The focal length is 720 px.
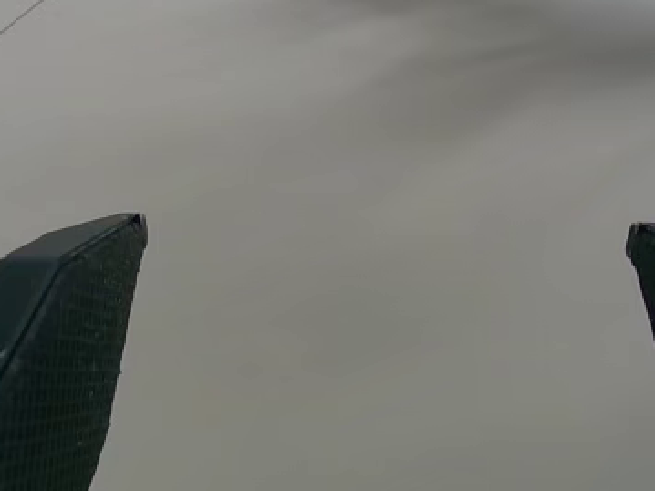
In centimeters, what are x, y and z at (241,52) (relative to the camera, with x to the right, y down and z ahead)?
(-4.2, -9.5, 34.6)

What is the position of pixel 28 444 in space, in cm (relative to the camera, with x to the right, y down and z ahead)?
(-2.7, 1.8, 6.6)

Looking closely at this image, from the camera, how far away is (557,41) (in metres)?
0.337

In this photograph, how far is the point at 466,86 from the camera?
31.4cm

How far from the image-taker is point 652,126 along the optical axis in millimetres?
287

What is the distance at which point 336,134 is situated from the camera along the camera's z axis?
0.293 meters

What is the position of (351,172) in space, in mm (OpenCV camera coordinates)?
(9, -28, 275)

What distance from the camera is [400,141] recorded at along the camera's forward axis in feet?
0.944

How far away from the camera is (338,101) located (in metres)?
0.311

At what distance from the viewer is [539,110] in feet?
0.981

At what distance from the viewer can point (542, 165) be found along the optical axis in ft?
0.894

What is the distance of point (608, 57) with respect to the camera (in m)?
0.325

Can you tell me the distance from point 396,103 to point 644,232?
0.708ft

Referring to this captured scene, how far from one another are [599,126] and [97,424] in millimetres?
256

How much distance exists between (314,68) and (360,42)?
0.030 metres

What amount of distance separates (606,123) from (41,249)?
0.853 feet
